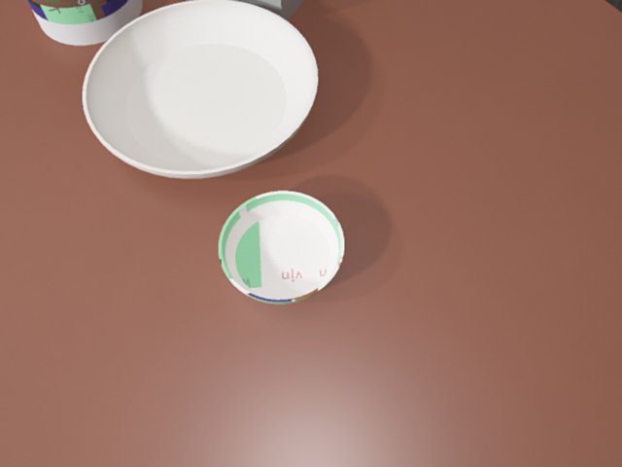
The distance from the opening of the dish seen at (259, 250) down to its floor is 1cm.
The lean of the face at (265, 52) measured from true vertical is 61 deg.
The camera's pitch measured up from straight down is 29 deg.
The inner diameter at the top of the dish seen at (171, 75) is 12cm.
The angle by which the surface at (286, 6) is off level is 90 deg.
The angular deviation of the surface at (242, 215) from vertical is 20 deg.
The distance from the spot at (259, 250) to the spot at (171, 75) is 12cm.
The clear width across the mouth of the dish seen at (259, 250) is 5cm.
